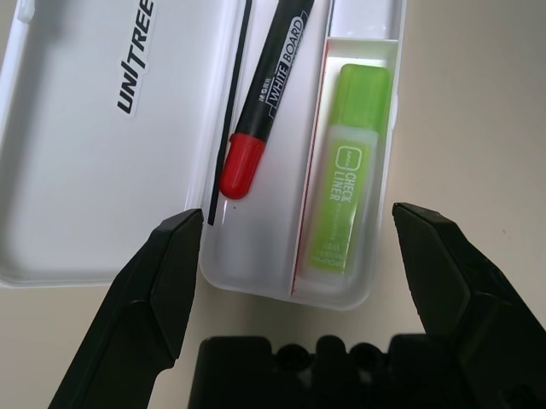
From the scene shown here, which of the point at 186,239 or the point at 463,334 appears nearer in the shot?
the point at 463,334

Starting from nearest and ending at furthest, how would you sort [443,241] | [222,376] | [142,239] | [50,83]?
[222,376], [443,241], [50,83], [142,239]

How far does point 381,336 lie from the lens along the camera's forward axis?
16.8 centimetres

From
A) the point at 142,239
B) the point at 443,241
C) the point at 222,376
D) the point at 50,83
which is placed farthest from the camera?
the point at 142,239

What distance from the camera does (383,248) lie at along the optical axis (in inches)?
6.85

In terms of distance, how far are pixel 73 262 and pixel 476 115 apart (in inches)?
8.03

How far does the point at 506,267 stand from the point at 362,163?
0.291 feet

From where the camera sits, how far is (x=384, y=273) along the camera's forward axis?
172 millimetres

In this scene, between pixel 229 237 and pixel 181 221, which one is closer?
pixel 181 221

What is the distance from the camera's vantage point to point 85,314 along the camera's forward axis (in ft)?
0.621

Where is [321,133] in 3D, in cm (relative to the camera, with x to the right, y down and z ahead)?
(2.5, -3.9, 18.0)

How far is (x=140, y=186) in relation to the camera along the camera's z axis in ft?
0.497

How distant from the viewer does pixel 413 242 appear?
0.108 meters

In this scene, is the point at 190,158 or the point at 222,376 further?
the point at 190,158

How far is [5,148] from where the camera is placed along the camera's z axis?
0.106 meters

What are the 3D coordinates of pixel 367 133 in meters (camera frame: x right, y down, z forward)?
(0.046, -0.036, 0.165)

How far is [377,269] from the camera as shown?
0.173m

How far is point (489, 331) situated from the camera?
7.3cm

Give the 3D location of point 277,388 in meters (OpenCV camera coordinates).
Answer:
(0.001, 0.031, 0.057)

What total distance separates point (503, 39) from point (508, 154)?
0.212 feet

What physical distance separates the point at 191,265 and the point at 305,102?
113 mm

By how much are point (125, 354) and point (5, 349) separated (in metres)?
0.179

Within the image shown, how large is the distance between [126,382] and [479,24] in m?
0.231
